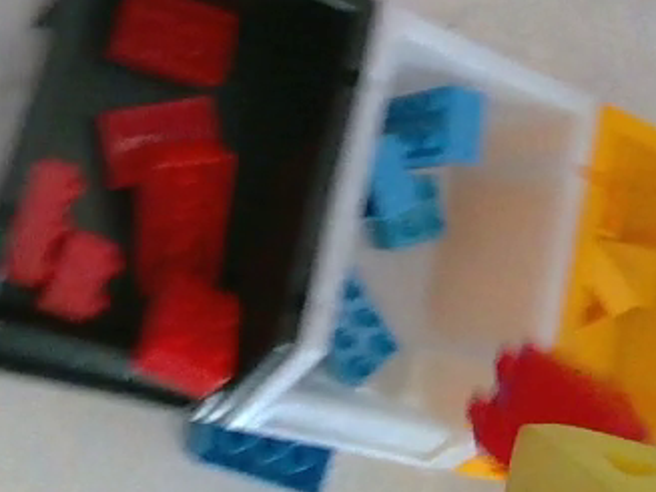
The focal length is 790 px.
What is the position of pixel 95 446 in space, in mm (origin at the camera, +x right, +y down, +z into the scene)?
(-101, 87, 338)

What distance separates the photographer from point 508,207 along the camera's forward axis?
0.390 metres

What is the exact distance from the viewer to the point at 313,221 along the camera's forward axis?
30.1cm

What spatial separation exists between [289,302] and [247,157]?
81mm

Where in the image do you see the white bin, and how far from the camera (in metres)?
[498, 268], 0.390 metres

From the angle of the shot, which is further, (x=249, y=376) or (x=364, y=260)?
(x=364, y=260)

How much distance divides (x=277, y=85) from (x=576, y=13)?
21.3cm

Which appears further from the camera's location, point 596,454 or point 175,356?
point 175,356

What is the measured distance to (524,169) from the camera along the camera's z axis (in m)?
0.385

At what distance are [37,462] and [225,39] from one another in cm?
19.8

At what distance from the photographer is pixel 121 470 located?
345 millimetres

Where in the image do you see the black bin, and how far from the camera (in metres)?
(307, 127), 0.324 metres

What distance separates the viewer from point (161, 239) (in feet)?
1.030

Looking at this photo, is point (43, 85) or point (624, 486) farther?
point (43, 85)

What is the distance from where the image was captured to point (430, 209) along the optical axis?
396mm

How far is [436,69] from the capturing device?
0.343 meters

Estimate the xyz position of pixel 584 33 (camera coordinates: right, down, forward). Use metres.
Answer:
(0.148, -0.125, 0.478)

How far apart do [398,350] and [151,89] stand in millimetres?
182

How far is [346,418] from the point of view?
1.167 feet
